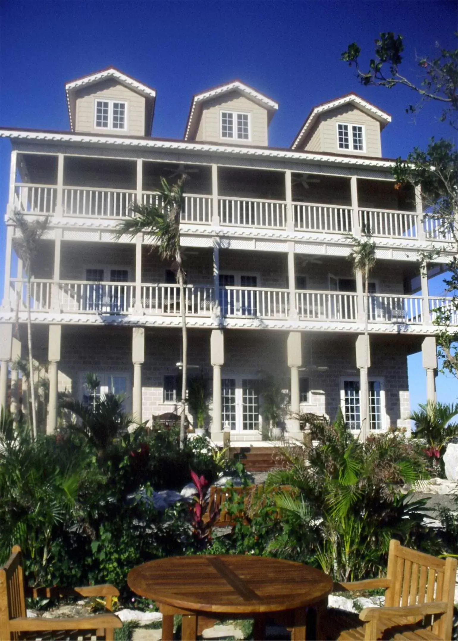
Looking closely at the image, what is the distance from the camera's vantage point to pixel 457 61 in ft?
28.0

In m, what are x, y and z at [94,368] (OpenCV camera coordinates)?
(-4.15, 1.48, 19.94)

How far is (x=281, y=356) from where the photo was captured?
2116cm

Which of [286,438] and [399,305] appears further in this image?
[399,305]

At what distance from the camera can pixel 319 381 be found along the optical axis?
21.5m

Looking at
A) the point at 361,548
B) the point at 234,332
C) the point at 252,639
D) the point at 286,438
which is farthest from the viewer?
the point at 234,332

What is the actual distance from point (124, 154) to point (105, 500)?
50.1 feet

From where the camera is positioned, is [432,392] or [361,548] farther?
[432,392]

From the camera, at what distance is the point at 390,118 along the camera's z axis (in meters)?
23.0

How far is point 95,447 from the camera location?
9.17 m

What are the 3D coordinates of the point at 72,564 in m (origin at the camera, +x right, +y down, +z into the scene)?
(-1.35, 2.10, 5.57)

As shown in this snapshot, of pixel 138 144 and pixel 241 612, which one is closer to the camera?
pixel 241 612

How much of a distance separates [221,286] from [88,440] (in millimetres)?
11989

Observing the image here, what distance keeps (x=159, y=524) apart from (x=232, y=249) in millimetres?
14130

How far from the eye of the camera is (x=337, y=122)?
22.8 metres

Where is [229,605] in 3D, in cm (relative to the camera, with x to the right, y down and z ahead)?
(0, 153, 349)

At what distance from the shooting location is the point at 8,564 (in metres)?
3.86

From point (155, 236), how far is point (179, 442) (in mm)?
6212

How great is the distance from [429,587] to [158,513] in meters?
2.93

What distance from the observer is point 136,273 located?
61.0 ft

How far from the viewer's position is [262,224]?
20547mm

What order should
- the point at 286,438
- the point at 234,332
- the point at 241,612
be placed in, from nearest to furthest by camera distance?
1. the point at 241,612
2. the point at 286,438
3. the point at 234,332

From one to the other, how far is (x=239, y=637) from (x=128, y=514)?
1550mm
